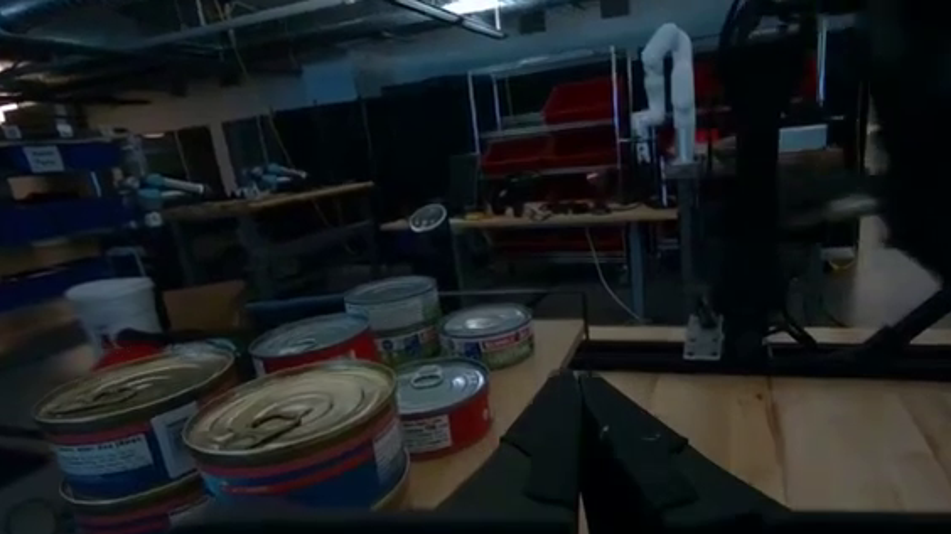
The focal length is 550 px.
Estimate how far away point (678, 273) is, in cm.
322.4
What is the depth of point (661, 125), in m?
2.639
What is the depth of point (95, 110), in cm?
482.9
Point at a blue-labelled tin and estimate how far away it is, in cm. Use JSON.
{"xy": [122, 523], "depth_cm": 24.7}
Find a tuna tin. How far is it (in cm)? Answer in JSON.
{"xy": [444, 410], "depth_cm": 32.5}
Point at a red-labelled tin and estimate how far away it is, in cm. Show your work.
Location: (324, 337)
Edge pixels: (250, 350), (372, 335)
Apparent size = √((372 − 250)² + (350 − 335)²) = 123 px
Actual size ≈ 8.1 cm
Depth = focal length × actual size ÷ apparent size = 550 × 8.1 ÷ 123 = 36.2 cm
